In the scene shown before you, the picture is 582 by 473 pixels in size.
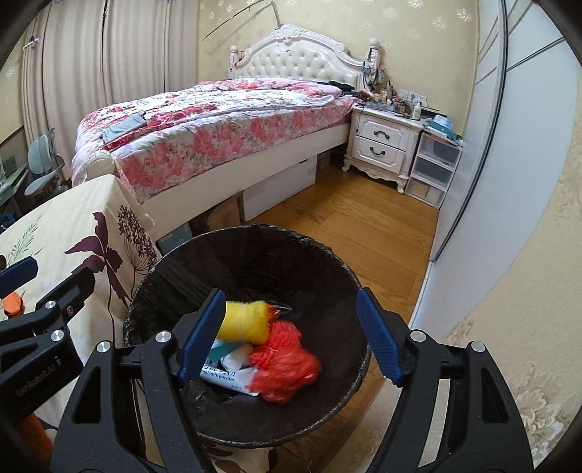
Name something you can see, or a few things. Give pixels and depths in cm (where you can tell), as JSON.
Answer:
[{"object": "yellow foam net", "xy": [247, 322]}, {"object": "red plastic bag", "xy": [287, 368], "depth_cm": 20.8}, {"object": "wooden floor", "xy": [357, 226], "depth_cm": 124.2}, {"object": "bin", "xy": [329, 262], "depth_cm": 27.9}]

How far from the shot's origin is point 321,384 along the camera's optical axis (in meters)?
0.191

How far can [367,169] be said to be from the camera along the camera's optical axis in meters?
1.634

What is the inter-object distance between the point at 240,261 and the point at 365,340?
0.214m

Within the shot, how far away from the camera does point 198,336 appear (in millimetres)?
77

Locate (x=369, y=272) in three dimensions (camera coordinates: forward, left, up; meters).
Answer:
(0.990, -0.359, -0.174)

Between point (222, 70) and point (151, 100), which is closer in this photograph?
point (151, 100)

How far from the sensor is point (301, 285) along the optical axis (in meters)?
0.327

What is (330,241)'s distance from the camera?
113.9 centimetres

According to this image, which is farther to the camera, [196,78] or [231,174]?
[196,78]

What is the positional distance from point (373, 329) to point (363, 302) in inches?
0.71

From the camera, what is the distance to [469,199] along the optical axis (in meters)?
0.756

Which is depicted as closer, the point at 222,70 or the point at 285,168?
the point at 285,168

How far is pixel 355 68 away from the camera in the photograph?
4.975ft

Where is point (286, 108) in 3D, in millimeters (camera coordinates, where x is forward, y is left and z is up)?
(986, 27, 622)

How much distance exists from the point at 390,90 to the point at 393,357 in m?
2.035

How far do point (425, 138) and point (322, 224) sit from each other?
984 mm

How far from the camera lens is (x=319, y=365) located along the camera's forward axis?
218mm
